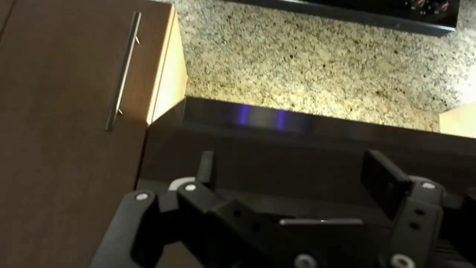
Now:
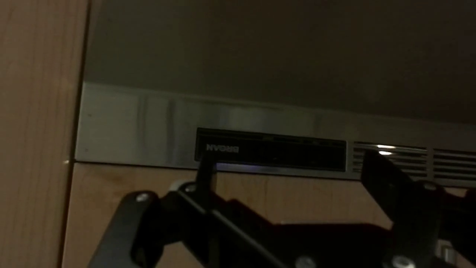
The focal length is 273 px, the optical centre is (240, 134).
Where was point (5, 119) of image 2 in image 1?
[94, 203]
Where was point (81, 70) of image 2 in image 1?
[139, 174]
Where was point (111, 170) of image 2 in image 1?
hidden
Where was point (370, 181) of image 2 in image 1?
on the gripper
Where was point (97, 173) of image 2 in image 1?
hidden
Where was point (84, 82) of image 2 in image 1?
[140, 182]
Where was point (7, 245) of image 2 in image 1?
out of view
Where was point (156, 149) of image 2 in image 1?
hidden
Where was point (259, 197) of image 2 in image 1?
hidden
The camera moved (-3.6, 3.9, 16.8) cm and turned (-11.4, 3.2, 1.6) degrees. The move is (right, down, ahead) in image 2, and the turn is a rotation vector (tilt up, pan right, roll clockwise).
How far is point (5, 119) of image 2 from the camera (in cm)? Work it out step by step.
Same point in image 1: (94, 203)
Lens distortion: small
Corrected for the turn = (94, 203) rotated by (11.4, -3.2, -1.6) degrees = (80, 153)
Shift in x = 80 - 5 = 75 px
Pixels from centre = 80 - 240 = -160 px
Depth = (focal length * move right - pixels from centre * move ahead) / shift = (273 * (-3.6) - (-160) * 16.8) / 75 = (-982.8 - (-2688)) / 75 = 1705.2 / 75 = 22.7 cm
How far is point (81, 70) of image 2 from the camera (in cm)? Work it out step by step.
Same point in image 1: (139, 174)
Lens distortion: small
Corrected for the turn = (139, 174) rotated by (11.4, -3.2, -1.6) degrees = (123, 123)
Shift in y = 123 - 70 = 53 px
Pixels from centre = 123 - 134 = -11 px
Depth = (focal length * move down - pixels from centre * move ahead) / shift = (273 * 3.9 - (-11) * 16.8) / 53 = (1064.7 - (-184.8)) / 53 = 1249.5 / 53 = 23.6 cm
